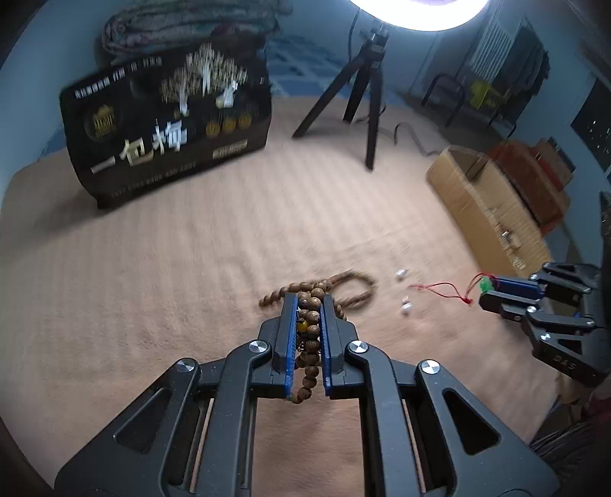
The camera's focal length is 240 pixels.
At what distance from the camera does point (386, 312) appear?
209mm.

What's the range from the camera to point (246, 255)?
213mm.

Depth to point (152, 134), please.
185mm.

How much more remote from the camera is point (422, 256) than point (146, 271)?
74mm.

